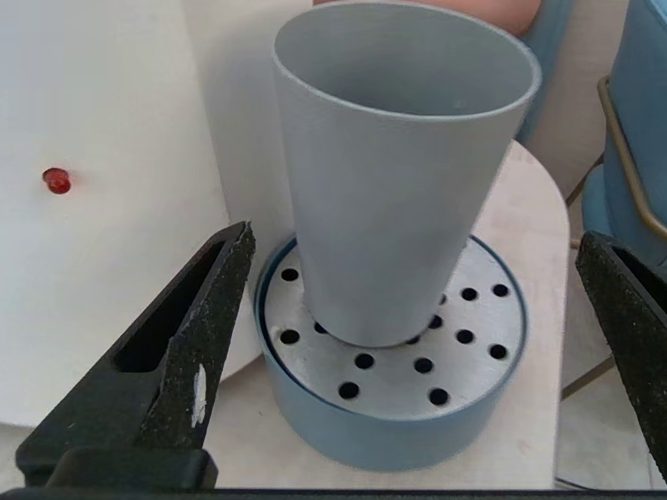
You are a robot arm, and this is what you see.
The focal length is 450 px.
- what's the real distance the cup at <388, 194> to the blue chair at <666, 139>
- 25.2 in.
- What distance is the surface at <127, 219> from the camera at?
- 5.3 in.
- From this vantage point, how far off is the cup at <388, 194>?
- 4.7 in.
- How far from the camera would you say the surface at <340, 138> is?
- 4.3 in.
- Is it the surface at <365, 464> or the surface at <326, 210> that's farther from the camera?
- The surface at <365, 464>.
